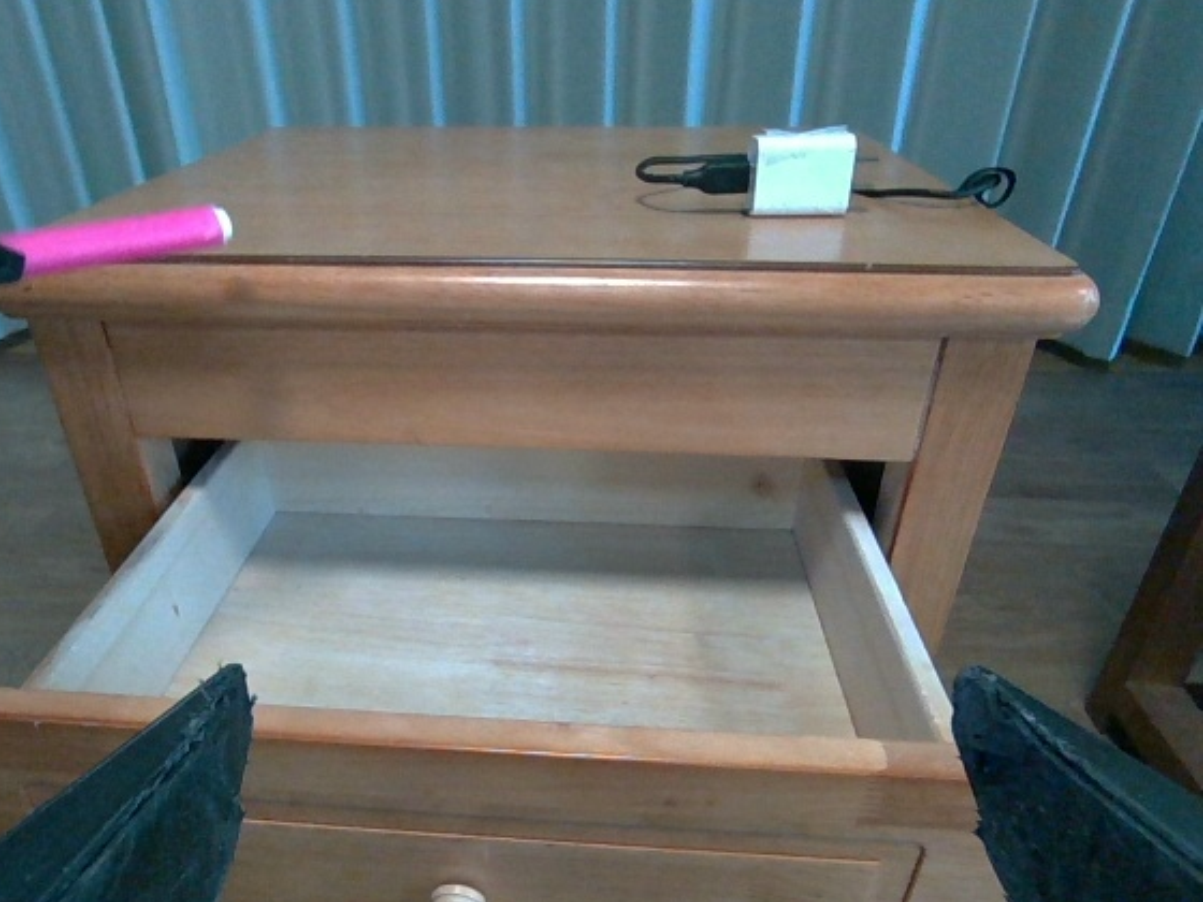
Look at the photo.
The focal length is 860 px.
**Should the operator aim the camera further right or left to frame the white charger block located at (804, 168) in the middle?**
right

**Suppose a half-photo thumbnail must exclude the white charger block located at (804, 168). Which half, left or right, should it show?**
left

